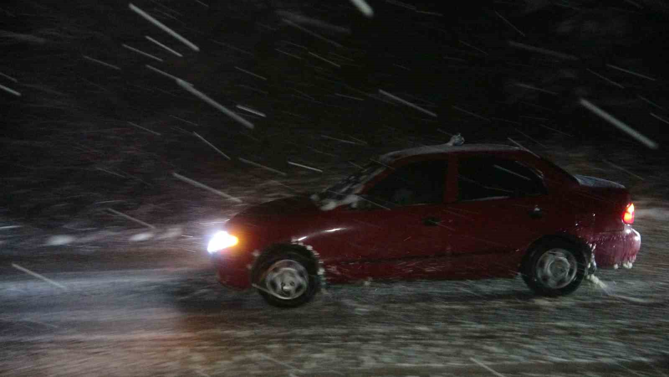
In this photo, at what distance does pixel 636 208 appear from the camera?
37.4ft

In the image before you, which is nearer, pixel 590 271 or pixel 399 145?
pixel 590 271

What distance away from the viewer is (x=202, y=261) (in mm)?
9250

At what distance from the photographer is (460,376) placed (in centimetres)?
513

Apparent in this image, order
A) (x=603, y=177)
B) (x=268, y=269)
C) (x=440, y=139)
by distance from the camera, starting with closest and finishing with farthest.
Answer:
(x=268, y=269)
(x=603, y=177)
(x=440, y=139)

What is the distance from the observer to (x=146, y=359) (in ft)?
18.6

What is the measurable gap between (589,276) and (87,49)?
13826 mm

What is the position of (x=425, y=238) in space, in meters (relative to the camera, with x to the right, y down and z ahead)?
(0.87, 0.47, 6.99)

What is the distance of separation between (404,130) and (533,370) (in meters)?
10.8

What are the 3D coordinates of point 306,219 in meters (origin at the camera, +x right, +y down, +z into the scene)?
(-0.27, 0.30, 7.05)

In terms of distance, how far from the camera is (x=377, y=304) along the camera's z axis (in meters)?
7.10

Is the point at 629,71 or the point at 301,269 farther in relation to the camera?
the point at 629,71

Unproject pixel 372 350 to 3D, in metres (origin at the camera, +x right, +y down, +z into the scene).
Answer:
(0.30, 1.26, 5.73)

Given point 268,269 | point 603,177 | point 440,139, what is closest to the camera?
point 268,269

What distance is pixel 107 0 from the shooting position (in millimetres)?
18000

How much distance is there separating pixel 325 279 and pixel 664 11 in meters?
9.15

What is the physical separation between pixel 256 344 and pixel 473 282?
113 inches

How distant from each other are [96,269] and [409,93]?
950 centimetres

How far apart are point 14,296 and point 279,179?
6.18 m

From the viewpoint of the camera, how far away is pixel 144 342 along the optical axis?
20.2 ft

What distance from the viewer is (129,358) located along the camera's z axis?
5730mm

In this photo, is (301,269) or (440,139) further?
(440,139)

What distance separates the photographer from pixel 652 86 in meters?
13.6
